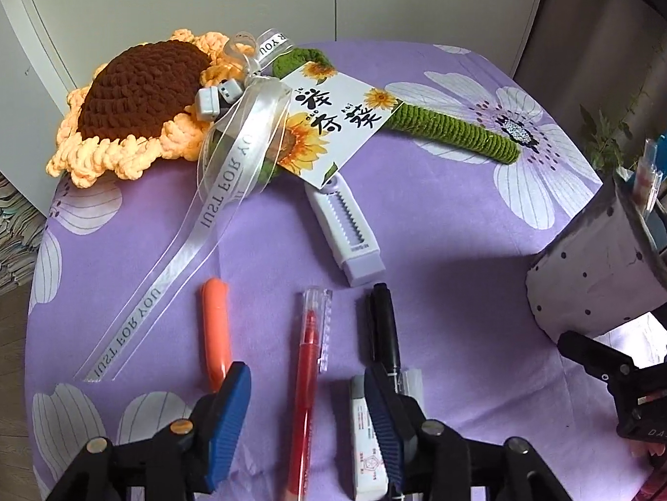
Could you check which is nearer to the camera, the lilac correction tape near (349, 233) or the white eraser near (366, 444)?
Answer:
The white eraser.
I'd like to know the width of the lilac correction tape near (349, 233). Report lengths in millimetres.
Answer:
25 mm.
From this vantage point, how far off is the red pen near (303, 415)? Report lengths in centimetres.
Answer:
13.4 cm.
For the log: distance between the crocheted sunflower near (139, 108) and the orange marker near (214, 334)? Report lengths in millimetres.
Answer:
177 mm.
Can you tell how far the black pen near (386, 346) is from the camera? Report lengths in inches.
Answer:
5.5 in.
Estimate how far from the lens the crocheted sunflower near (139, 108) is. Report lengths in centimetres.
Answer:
16.3 cm.
